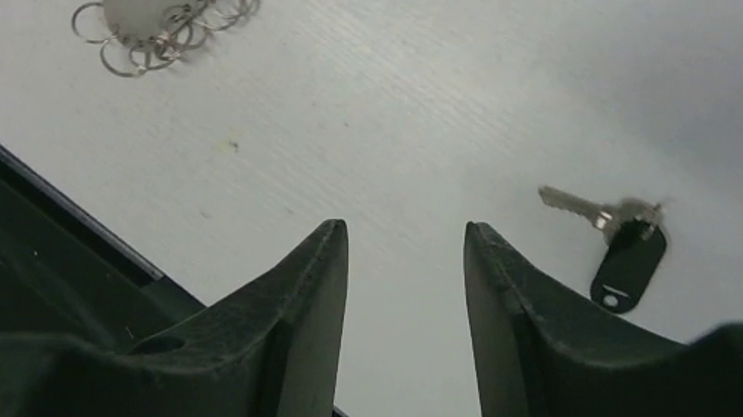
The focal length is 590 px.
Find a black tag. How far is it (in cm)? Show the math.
Location: (638, 244)
Endpoints: (606, 255), (651, 278)
Size in the image = √((651 - 606)² + (278 - 255)²) = 51 px
True size ≈ 2.1 cm
Distance = focal length × true size / size in the image = 590 × 2.1 / 51 = 24.3 cm
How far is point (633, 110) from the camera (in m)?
0.24
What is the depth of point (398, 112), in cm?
27.6
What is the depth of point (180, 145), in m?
0.33
